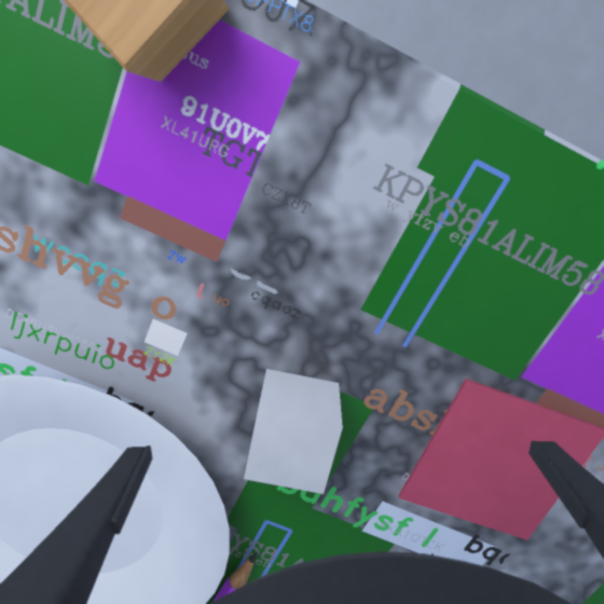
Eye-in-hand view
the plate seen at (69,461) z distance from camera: 21.7 cm
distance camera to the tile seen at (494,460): 21.1 cm
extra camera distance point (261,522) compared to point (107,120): 6.5 cm
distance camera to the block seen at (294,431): 17.3 cm
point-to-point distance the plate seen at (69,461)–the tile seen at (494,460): 19.9 cm
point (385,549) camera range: 23.6 cm
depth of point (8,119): 16.8 cm
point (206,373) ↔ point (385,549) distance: 13.2 cm
